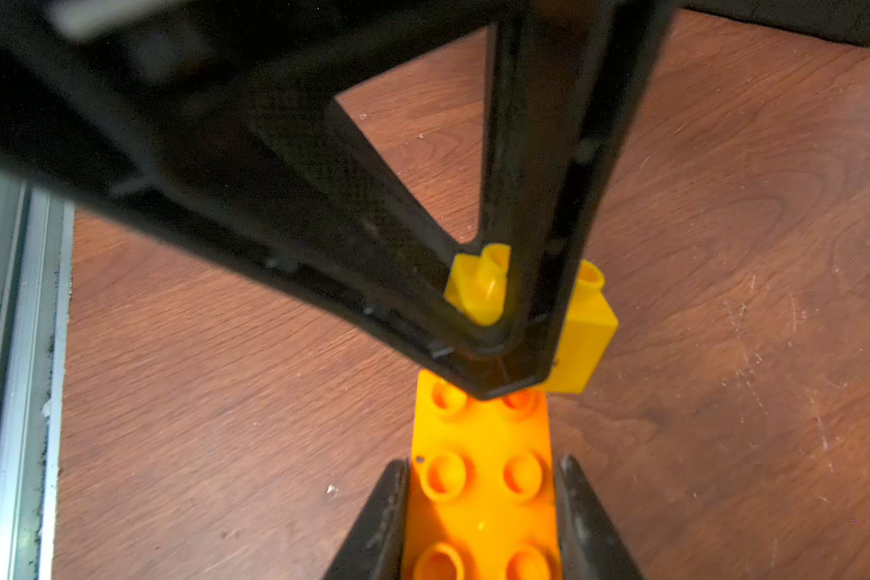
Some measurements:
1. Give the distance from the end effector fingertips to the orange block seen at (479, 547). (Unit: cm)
1.4 centimeters
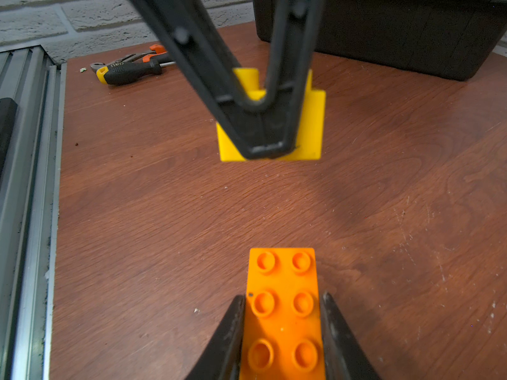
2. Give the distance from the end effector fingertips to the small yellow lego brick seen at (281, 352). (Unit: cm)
2.0 centimeters
